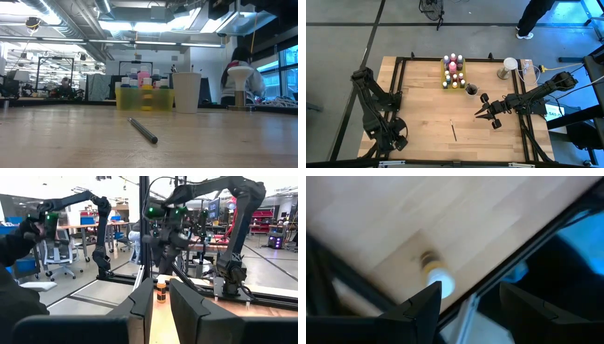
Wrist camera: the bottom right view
Align with the small white-capped bottle @ 436,275: left or right? Answer in a sentence.
I'd say left.

Along the line the hand is pointing, how far ahead of the fingertips does the small white-capped bottle @ 436,275 lie? Tell me briefly.
Looks like 4.7 centimeters.

